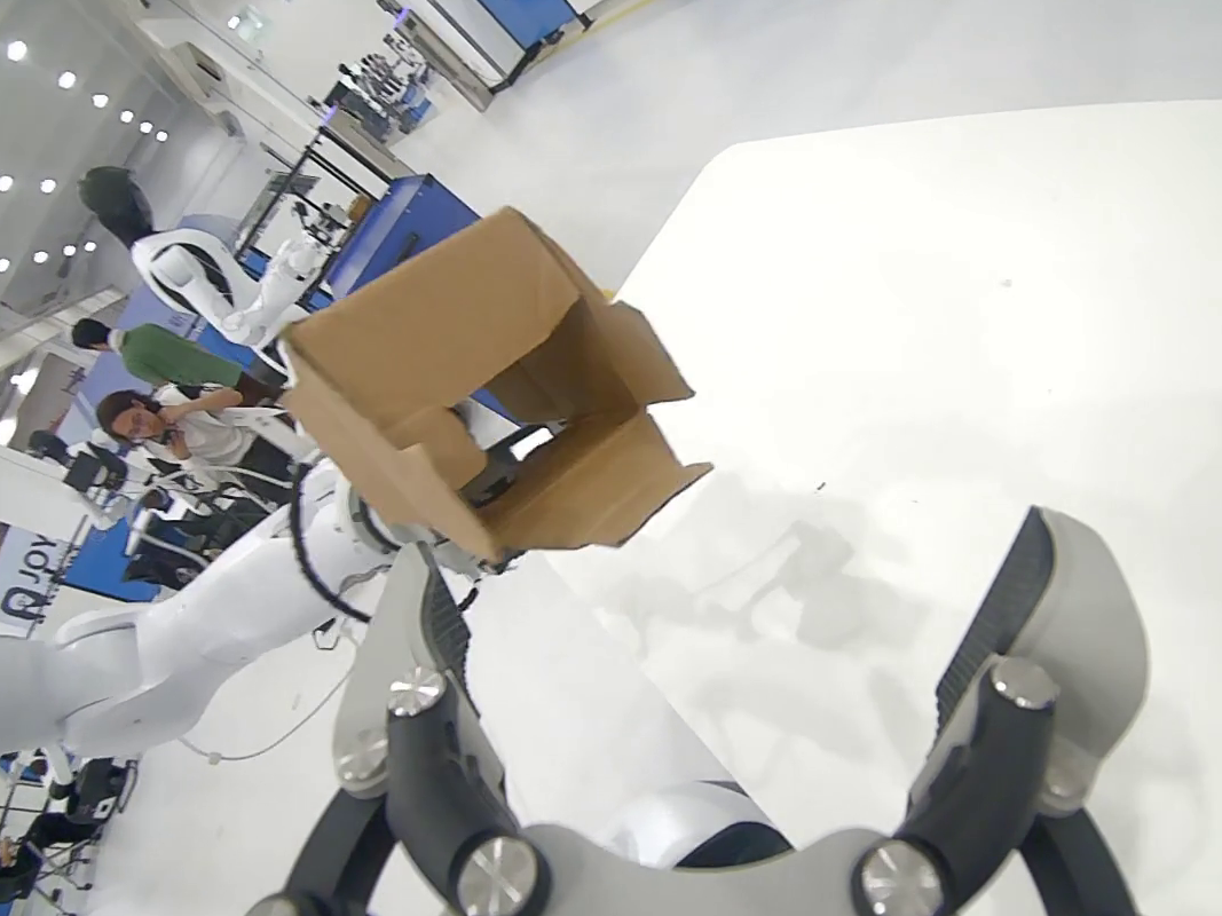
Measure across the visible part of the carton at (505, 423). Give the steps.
Real span: about 9.7 cm
Edge pixels: (405, 262), (583, 548)
Span in the image = sqrt((583 - 405)^2 + (548 - 262)^2) = 337 px
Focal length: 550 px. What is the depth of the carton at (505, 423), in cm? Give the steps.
Depth = focal length * real span / span in the image = 550 * 9.7 / 337 = 15.8 cm
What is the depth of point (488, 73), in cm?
525.3
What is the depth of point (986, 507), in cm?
35.7
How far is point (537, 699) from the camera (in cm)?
151.7
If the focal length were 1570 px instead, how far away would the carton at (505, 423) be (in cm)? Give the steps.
Depth = focal length * real span / span in the image = 1570 * 9.7 / 337 = 45.2 cm
